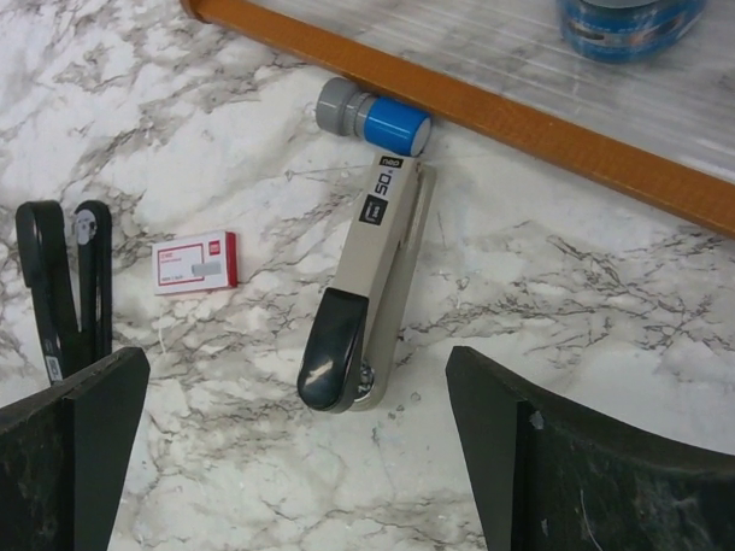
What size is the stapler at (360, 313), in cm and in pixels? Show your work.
Physical size: about 14.0 cm
Endpoints: (334, 412), (403, 157)
Apparent size = sqrt((403 - 334)^2 + (412 - 157)^2) = 264 px
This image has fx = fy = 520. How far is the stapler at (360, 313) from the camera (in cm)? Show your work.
Depth = focal length * physical size / apparent size = 520 * 14.0 / 264 = 27.6 cm
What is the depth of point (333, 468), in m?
0.330
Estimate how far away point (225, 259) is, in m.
0.360
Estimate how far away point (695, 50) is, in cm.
25.0
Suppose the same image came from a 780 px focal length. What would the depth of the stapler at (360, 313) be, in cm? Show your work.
Depth = focal length * physical size / apparent size = 780 * 14.0 / 264 = 41.4 cm
